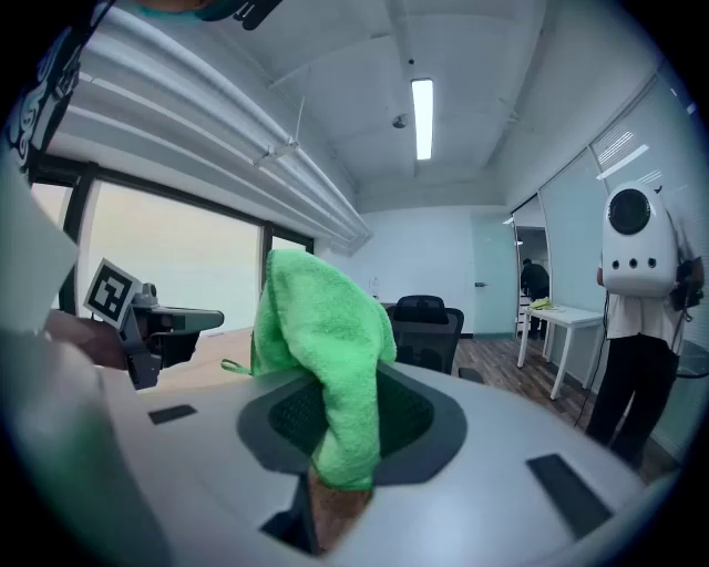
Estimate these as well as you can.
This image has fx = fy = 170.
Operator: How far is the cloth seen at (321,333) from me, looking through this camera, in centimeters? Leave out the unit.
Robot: 8.8
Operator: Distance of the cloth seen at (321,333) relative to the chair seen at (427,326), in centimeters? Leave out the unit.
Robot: 115.6
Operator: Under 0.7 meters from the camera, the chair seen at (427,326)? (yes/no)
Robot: No.
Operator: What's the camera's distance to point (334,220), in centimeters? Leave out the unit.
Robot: 257.2
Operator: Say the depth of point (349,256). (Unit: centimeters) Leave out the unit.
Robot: 376.8
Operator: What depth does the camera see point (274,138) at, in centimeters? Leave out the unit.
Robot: 94.7
